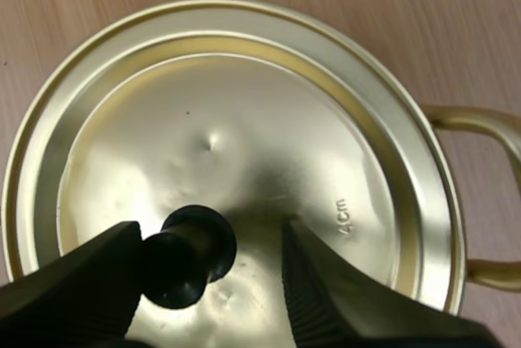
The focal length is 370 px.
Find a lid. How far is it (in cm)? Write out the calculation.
Location: (238, 107)
Endpoints: (6, 183), (450, 183)
Size in pixels = 450 - 6 = 444 px
True size ≈ 15.7 cm
Depth = focal length * true size / size in pixels = 370 * 15.7 / 444 = 13.1 cm
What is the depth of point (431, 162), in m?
0.108
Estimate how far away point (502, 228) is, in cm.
17.5
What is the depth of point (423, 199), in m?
0.109
